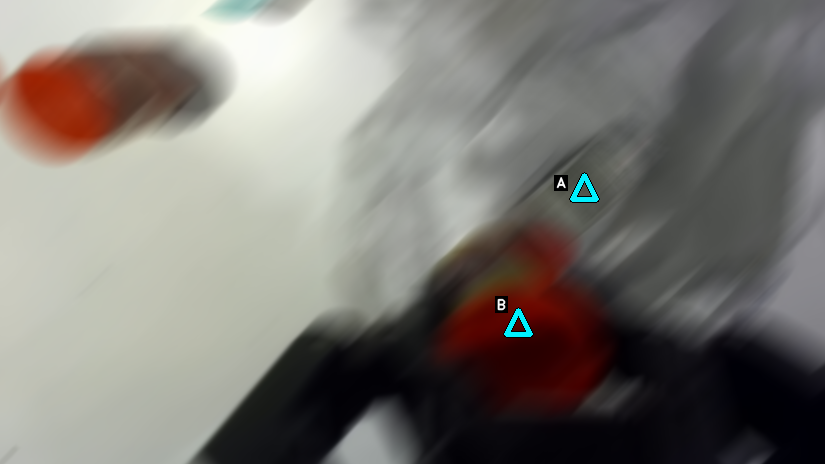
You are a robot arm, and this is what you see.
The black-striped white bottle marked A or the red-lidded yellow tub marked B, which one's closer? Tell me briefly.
Should be the red-lidded yellow tub.
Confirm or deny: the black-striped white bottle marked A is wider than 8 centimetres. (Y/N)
N.
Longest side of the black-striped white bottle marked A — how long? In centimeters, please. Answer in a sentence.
I'd put the black-striped white bottle marked A at 8.4 centimetres.
